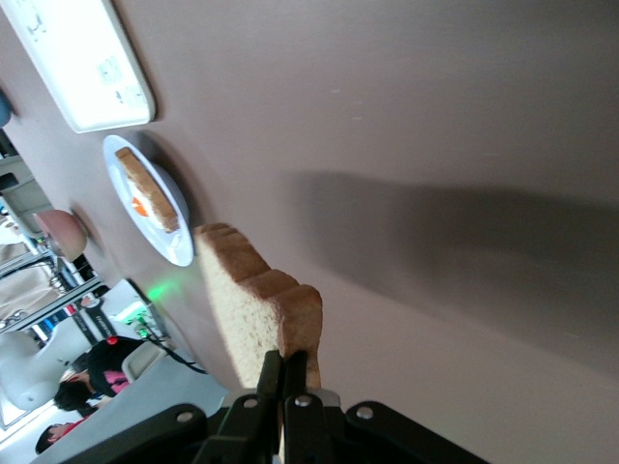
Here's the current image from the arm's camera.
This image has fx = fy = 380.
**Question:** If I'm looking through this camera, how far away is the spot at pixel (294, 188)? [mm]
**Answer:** 351 mm.

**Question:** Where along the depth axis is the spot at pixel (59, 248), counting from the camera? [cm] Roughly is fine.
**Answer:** 122 cm.

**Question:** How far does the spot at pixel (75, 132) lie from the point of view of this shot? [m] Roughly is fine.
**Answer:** 0.74 m.

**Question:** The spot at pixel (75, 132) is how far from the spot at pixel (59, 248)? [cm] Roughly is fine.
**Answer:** 65 cm.

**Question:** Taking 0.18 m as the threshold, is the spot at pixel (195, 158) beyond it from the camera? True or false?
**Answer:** True.

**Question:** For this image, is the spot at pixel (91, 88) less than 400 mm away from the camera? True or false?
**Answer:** False.

